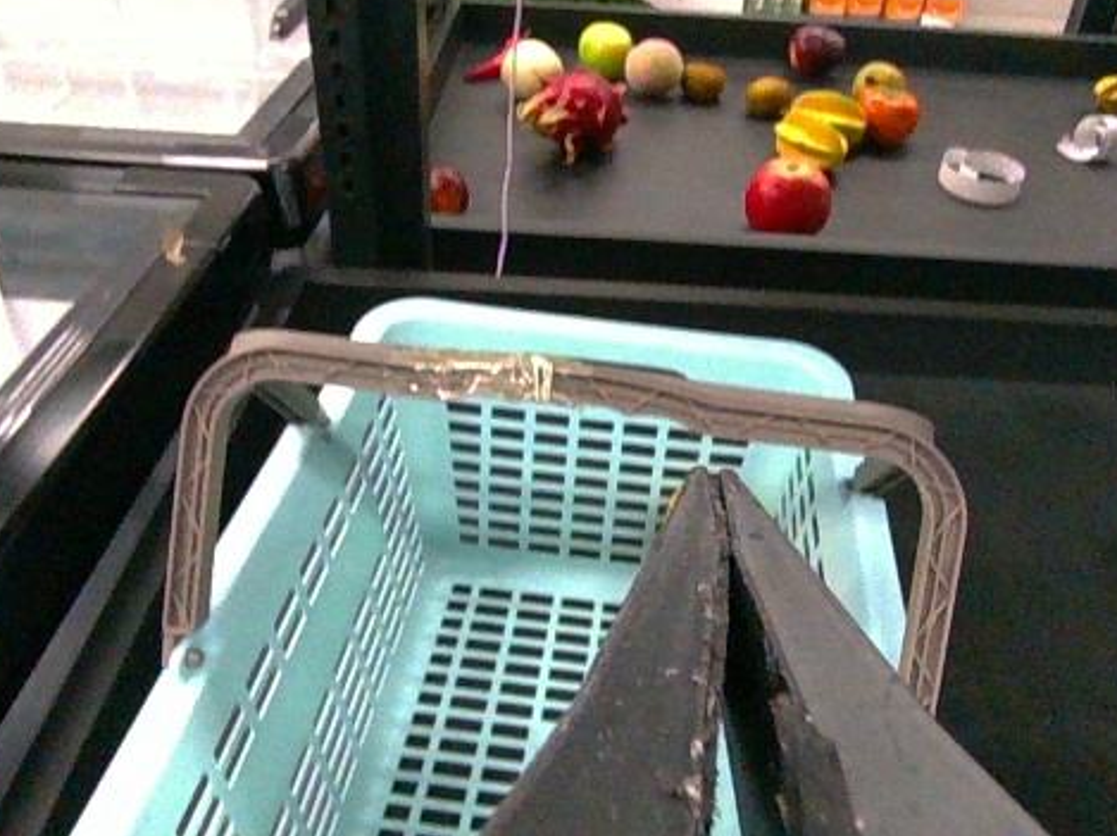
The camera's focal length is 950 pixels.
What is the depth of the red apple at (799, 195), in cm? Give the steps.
Physical span ≈ 9.2 cm
Opposite edges: (746, 195), (830, 195)
Span in the image = 830 − 746 = 84 px
Depth = focal length × physical span / span in the image = 950 × 9.2 / 84 = 104.0 cm
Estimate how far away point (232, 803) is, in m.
0.381
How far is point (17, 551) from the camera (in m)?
0.468
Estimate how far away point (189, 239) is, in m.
0.700
